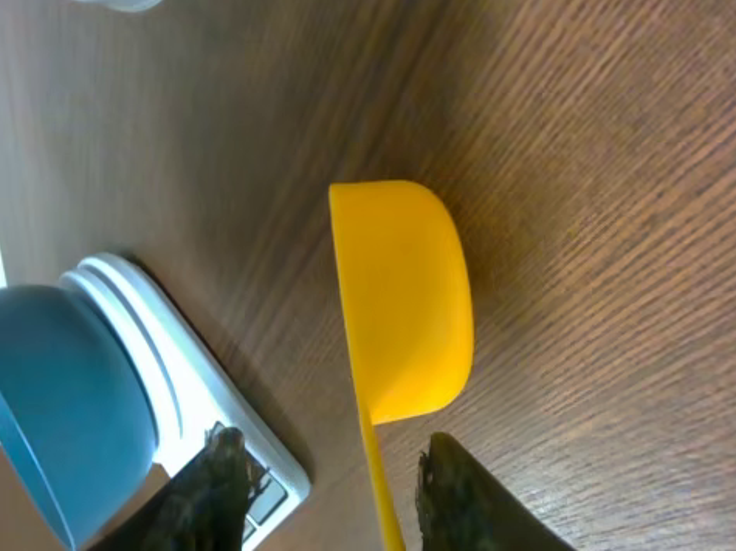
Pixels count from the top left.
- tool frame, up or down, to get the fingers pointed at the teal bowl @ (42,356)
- Down.
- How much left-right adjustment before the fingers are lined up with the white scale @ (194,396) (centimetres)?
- Left: 8 centimetres.
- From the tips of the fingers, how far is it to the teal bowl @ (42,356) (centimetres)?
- 22 centimetres.
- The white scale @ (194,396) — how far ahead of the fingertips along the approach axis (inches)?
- 6 inches.
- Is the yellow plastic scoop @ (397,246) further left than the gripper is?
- No.
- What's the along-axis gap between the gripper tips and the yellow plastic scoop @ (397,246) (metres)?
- 0.04 metres.
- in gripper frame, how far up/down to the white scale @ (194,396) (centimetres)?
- Down: 11 centimetres.
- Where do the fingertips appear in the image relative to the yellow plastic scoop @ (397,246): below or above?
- Below.
